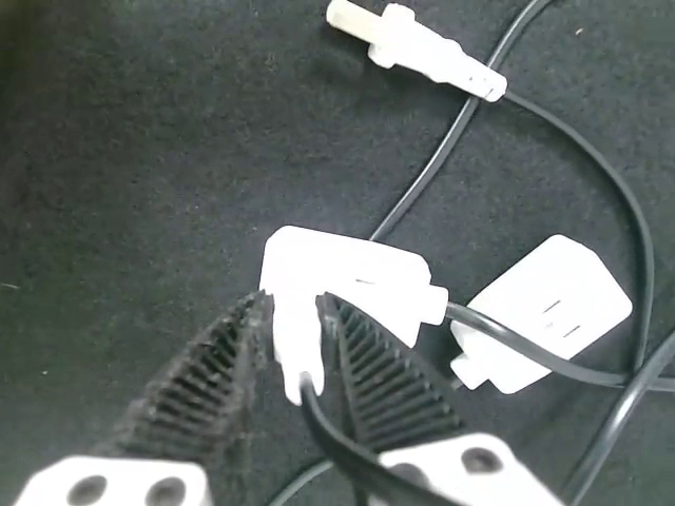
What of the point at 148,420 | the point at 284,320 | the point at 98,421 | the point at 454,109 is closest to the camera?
the point at 148,420

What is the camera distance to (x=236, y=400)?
0.299 ft

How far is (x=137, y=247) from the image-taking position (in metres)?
0.149

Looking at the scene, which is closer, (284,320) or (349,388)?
(349,388)

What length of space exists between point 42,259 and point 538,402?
0.580ft

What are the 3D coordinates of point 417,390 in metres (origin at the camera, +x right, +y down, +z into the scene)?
(0.016, 0.028, 0.092)

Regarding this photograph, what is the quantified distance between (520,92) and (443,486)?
115 millimetres

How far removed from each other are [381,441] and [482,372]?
0.083 metres

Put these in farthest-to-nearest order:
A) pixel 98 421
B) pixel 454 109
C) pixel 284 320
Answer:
1. pixel 98 421
2. pixel 454 109
3. pixel 284 320

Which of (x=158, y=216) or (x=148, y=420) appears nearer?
(x=148, y=420)

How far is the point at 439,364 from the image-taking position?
171mm

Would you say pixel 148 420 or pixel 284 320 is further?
pixel 284 320

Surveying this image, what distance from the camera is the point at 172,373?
94mm

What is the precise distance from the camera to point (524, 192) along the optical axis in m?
0.152

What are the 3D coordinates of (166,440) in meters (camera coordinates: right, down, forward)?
(-0.028, 0.033, 0.081)

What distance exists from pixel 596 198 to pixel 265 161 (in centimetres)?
10.6

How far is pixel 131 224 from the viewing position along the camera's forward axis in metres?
0.146

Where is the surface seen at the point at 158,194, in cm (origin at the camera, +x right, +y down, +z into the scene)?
(-5.2, -1.5, 14.4)

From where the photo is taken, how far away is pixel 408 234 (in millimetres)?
154

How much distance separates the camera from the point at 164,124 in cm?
13.8

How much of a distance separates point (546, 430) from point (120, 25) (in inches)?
7.76

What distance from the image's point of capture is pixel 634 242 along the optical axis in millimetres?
161
